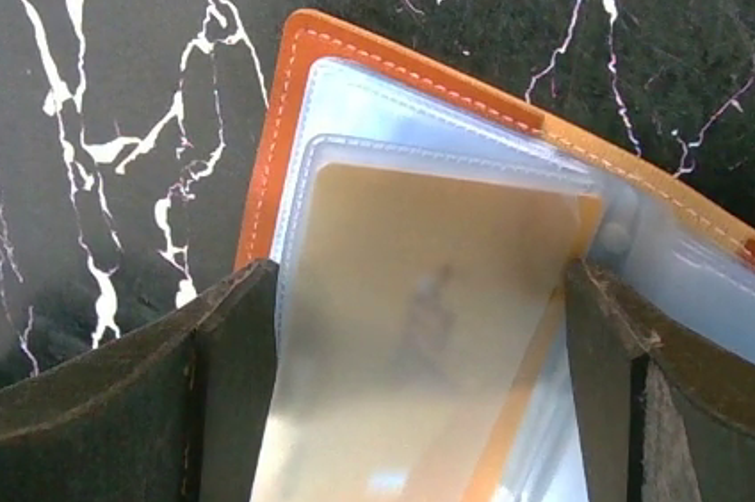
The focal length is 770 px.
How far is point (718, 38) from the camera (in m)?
0.130
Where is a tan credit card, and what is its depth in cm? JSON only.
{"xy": [430, 257], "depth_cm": 13.8}
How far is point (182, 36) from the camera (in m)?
0.181
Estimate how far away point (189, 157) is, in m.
0.193
